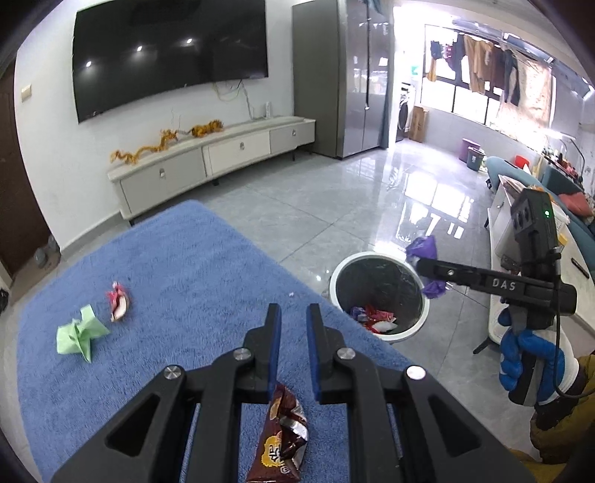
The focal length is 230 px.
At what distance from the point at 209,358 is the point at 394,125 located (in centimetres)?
313.1

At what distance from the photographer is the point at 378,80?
1.821 meters

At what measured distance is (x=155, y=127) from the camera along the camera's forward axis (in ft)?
3.924

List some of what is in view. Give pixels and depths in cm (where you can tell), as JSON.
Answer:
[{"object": "blue table", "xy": [167, 260], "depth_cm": 35.3}, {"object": "green paper wad", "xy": [82, 333]}, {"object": "brown chip bag", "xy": [283, 438], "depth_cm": 15.1}, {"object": "wall TV", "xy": [167, 56]}, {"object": "purple paper", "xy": [422, 247], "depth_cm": 20.8}, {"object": "white table", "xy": [572, 286]}]

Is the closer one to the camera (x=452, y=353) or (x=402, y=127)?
(x=452, y=353)

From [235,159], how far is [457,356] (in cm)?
177.2

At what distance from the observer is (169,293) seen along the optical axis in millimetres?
300

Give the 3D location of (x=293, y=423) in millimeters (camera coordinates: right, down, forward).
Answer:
(-1, 157, 164)

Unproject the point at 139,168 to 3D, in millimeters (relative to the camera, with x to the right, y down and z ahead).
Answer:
(-901, -480, 1043)

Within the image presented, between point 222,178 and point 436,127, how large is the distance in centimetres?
344.9

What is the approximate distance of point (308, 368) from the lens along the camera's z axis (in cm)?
22.5

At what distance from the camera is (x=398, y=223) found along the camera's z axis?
1.271 meters

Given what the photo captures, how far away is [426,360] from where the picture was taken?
25.07 inches

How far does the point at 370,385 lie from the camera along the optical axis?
0.195 ft

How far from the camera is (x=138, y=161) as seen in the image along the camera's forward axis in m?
1.102

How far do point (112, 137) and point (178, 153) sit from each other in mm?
520

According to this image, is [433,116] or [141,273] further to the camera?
[433,116]

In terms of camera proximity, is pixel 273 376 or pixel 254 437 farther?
pixel 254 437
